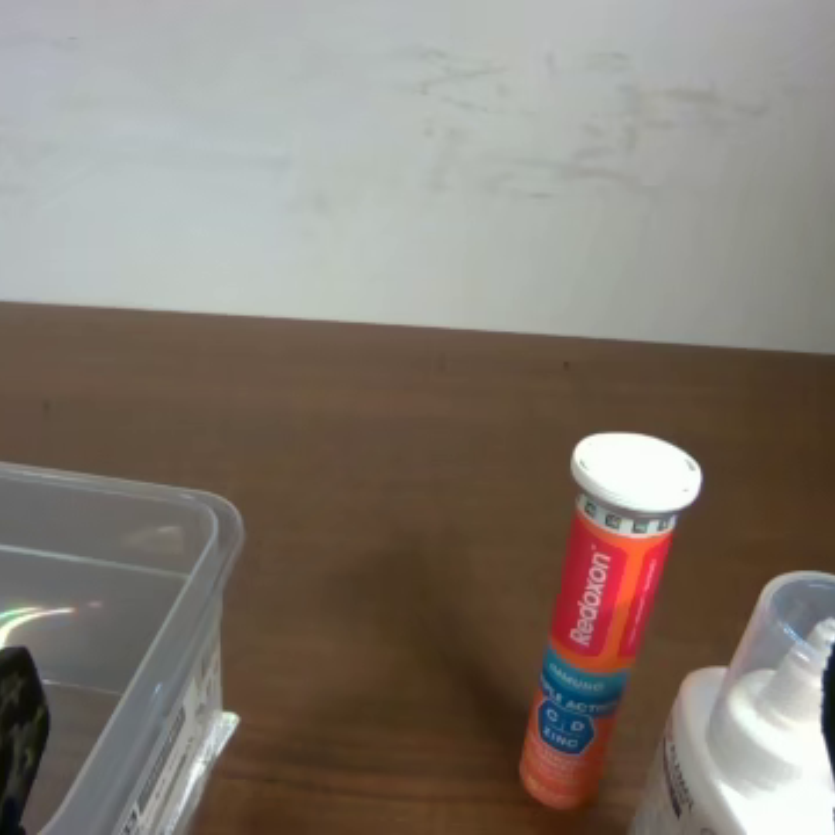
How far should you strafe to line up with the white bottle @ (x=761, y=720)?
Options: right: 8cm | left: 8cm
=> right: 8cm
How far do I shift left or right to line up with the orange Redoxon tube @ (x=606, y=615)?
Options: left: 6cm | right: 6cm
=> right: 6cm
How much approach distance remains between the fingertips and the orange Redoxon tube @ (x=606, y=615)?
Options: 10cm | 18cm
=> 10cm
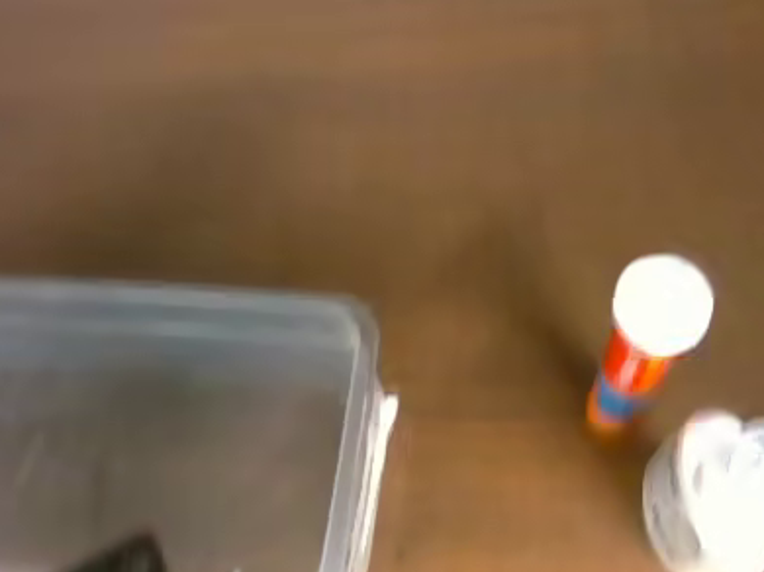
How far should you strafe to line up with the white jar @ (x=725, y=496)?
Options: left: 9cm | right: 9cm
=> right: 9cm
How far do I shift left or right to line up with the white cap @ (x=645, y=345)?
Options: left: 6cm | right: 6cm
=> right: 6cm
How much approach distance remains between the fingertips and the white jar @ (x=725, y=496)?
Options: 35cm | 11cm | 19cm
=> 11cm
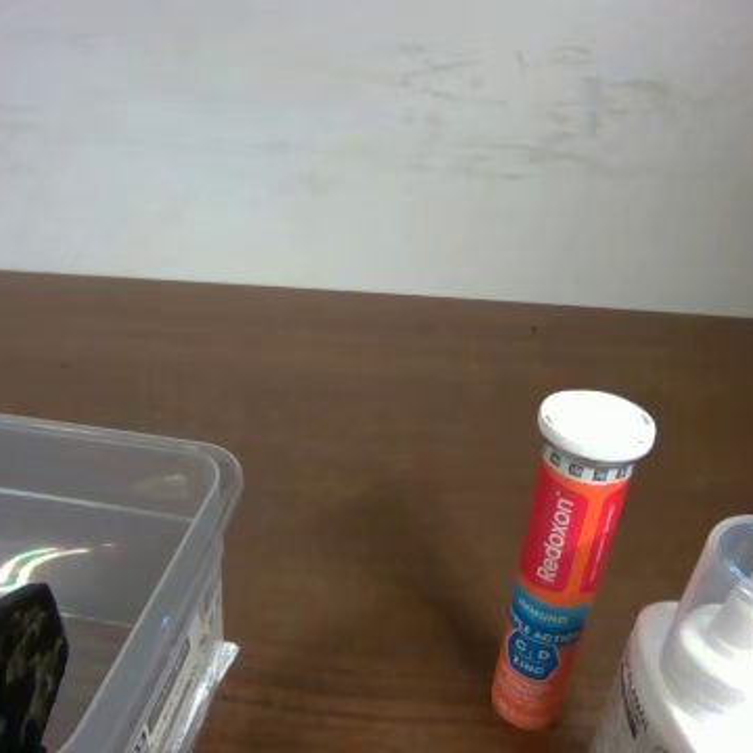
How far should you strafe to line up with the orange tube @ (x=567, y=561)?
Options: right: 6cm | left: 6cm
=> right: 6cm
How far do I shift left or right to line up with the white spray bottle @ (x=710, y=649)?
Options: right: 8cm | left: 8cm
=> right: 8cm
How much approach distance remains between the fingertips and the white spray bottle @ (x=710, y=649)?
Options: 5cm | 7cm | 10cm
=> 5cm
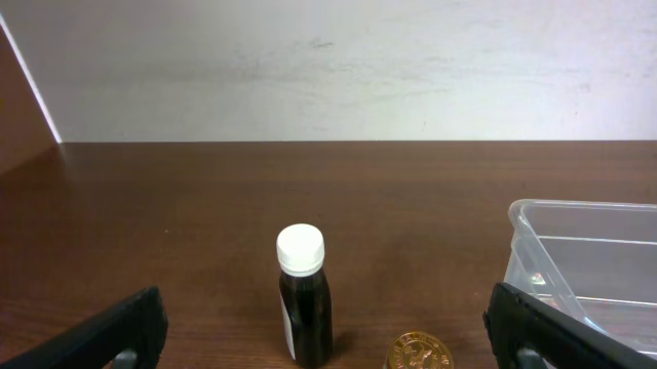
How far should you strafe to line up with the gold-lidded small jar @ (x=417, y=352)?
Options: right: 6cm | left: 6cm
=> right: 6cm
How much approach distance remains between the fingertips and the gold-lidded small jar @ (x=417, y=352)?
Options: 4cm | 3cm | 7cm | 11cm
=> 7cm
